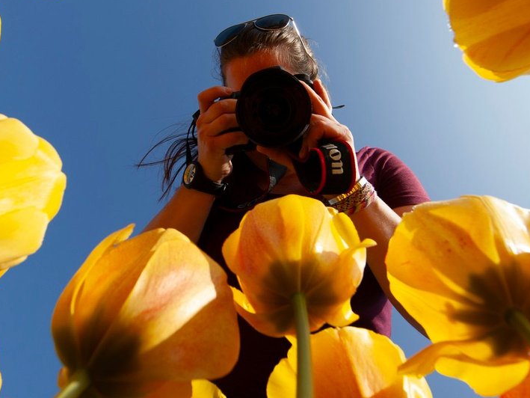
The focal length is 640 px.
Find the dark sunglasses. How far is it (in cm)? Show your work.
Position in the image: (256, 23)
Endpoints: (213, 39), (293, 19)
Span in pixels = √((293 - 213)² + (39 - 19)²) = 82 px
Real span ≈ 16.1 cm
Depth = focal length × real span / span in pixels = 640 × 16.1 / 82 = 125.7 cm
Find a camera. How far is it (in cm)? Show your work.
Position in the image: (288, 128)
Endpoints: (246, 80), (346, 190)
Span in pixels = √((346 - 246)² + (190 - 80)²) = 149 px
Real span ≈ 18.2 cm
Depth = focal length × real span / span in pixels = 640 × 18.2 / 149 = 78.2 cm
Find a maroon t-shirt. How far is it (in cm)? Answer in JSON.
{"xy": [362, 302], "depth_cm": 85.8}
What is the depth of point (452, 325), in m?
0.31
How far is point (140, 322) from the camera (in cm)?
30.1
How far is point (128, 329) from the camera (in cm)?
30.2
